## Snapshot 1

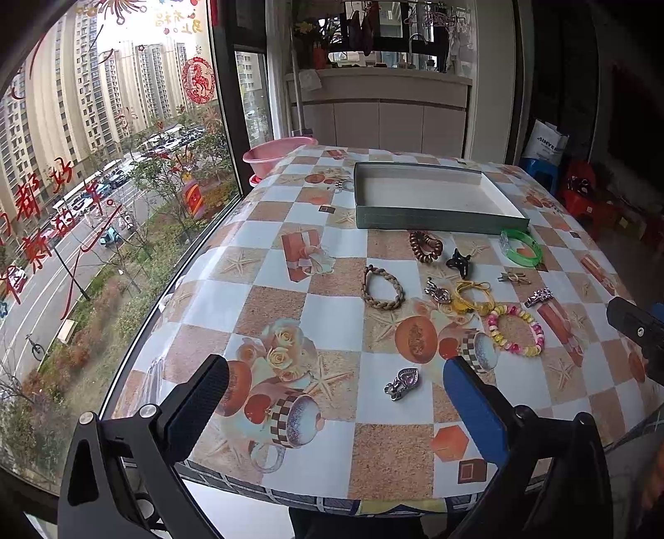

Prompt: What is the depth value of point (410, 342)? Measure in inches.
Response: 9.0

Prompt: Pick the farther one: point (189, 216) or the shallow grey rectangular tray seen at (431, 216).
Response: point (189, 216)

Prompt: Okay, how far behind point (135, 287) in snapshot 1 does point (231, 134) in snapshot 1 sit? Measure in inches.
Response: 13.7

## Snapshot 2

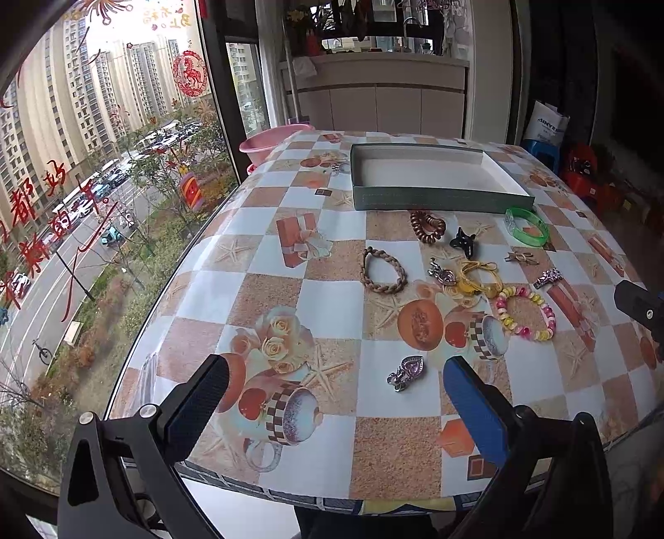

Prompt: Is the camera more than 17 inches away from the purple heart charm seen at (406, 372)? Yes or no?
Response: no

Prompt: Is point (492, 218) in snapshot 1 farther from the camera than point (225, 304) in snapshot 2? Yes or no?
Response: yes

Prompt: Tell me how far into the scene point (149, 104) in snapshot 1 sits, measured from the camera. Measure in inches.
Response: 22.4

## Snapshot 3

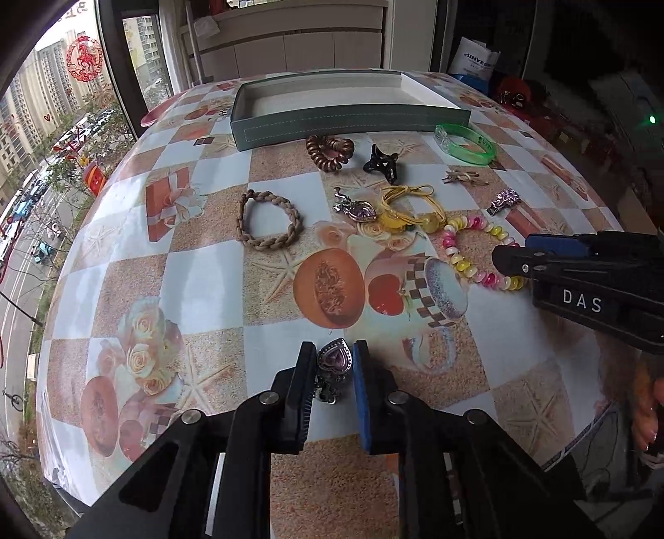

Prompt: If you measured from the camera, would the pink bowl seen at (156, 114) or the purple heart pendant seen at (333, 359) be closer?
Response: purple heart pendant

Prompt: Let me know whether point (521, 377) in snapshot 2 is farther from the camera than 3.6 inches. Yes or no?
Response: yes

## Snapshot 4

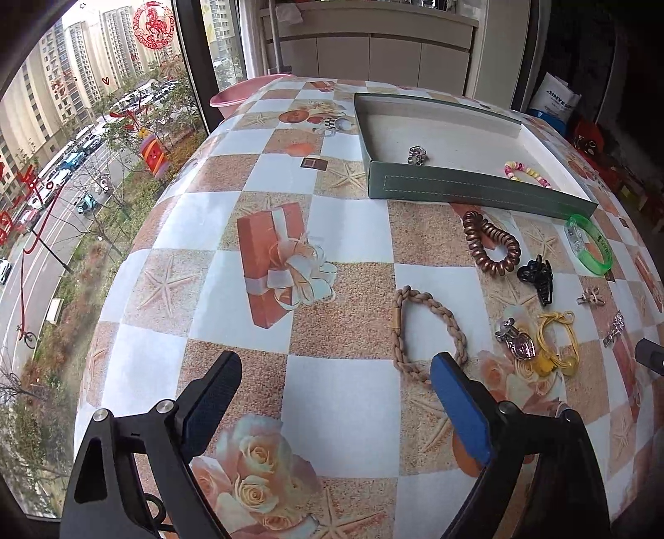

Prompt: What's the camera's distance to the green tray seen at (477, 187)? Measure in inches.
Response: 7.2

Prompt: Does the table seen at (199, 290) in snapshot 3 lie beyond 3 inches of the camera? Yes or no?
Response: yes

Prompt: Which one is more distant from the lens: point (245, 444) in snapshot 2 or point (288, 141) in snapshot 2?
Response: point (288, 141) in snapshot 2

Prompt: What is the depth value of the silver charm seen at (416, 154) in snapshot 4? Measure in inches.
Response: 9.1

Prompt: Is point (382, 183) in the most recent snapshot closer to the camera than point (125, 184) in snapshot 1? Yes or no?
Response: yes

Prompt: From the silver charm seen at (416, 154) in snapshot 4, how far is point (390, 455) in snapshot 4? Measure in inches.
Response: 10.2

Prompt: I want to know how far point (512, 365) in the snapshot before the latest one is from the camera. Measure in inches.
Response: 4.7

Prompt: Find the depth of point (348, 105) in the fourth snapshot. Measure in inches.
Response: 13.1

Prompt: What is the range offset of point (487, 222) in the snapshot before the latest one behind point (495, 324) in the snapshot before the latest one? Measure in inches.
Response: 1.7

